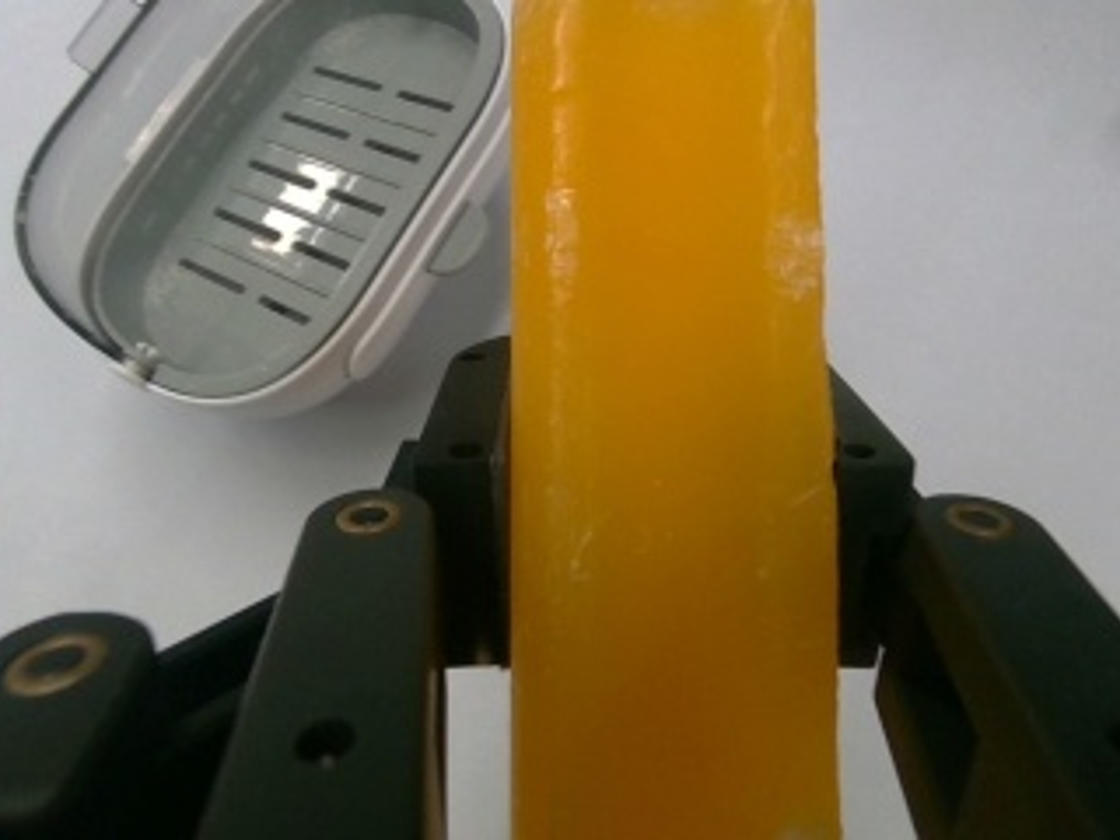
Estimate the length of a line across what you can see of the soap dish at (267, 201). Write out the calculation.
Physical size ~ 10.2 cm
Edge pixels: (19, 206), (488, 206)
Size in pixels = 488 - 19 = 469 px
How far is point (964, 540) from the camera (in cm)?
7.3
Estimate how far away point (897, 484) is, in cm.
7.9
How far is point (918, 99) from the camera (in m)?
0.238
